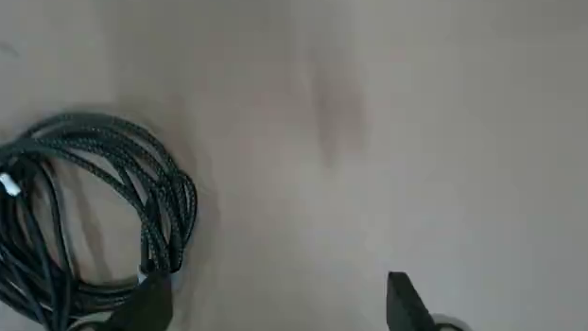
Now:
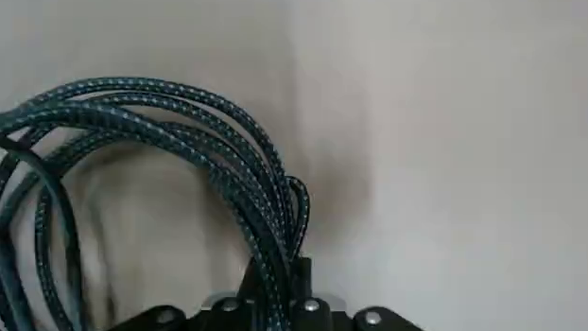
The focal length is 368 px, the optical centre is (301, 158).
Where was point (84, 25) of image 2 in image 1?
[88, 61]
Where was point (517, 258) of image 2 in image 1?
[384, 208]
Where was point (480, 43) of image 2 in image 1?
[345, 61]
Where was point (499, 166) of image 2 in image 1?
[365, 144]
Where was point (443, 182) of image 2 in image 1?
[327, 156]
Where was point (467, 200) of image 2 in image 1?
[345, 168]
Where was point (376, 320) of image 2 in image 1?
on the gripper
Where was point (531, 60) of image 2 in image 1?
[382, 70]
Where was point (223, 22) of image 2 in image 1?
[174, 55]
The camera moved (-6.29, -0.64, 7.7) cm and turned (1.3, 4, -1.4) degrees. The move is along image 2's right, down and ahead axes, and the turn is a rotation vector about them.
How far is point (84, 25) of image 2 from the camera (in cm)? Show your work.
Match in image 1: (88, 61)
Lens distortion: small
With the camera's turn undone = (88, 61) rotated by (-1.3, -4, 1.4) degrees = (56, 60)
Disparity in y = 60 - 25 = 35 px
Pixels from centre = 60 - 158 = -98 px
Depth = (focal length · move down - pixels from centre · move ahead) / disparity = (368 · (-0.64) - (-98) · 7.7) / 35 = (-235.52 - (-754.6)) / 35 = 519.08 / 35 = 14.8 cm
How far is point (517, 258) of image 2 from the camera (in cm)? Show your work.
Match in image 1: (384, 208)
Lens distortion: small
With the camera's turn undone = (384, 208) rotated by (-1.3, -4, 1.4) degrees = (356, 218)
Disparity in x = 356 - 517 = -161 px
Pixels from centre = 356 - 301 = 55 px
Depth = (focal length · move right - pixels from centre · move ahead) / disparity = (368 · (-6.29) - 55 · 7.7) / (-161) = (-2314.72 - 423.5) / (-161) = -2738.22 / (-161) = 17.0 cm
